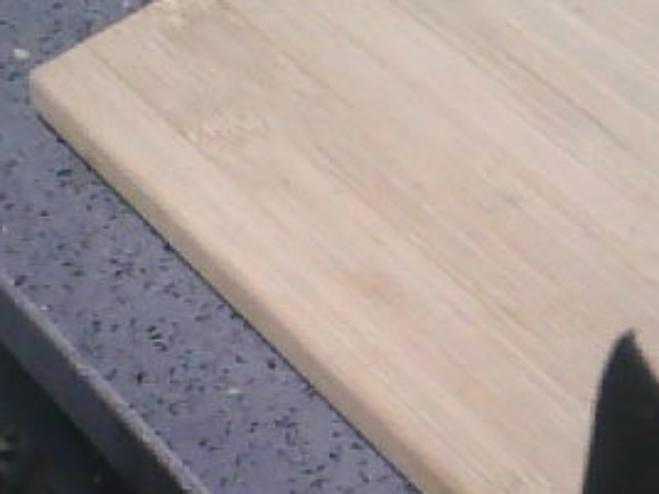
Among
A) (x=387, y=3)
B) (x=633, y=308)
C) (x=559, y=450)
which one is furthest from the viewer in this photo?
(x=387, y=3)

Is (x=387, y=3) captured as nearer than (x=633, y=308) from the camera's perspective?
No

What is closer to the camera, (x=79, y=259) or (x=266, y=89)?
(x=79, y=259)

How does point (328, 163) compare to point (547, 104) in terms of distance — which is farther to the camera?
point (547, 104)

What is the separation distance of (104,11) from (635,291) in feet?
0.62

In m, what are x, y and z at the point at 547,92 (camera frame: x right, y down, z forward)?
(0.067, -0.048, 0.373)

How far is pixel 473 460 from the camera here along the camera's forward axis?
11.84 inches

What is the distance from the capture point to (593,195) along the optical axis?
0.35 m

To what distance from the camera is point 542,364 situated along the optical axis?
0.32 m

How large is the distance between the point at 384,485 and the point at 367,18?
5.91 inches

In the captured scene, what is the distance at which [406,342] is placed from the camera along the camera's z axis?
31.7cm

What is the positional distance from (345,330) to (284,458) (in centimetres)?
3.6

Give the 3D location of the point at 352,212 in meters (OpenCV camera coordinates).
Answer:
(0.007, -0.010, 0.339)

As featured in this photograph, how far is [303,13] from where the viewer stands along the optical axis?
1.248ft

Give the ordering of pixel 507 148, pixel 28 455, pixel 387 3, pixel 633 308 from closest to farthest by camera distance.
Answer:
pixel 28 455 < pixel 633 308 < pixel 507 148 < pixel 387 3

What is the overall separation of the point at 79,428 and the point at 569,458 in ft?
0.49

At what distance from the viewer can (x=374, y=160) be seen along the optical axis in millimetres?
350

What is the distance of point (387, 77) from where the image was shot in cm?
36.9

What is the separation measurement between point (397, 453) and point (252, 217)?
2.95 inches

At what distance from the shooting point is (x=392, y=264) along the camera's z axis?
331 millimetres

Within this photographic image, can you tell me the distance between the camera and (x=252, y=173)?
342mm

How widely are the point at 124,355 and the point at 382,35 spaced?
0.432ft

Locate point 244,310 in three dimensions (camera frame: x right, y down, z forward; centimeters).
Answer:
(-2.3, 1.7, 32.9)
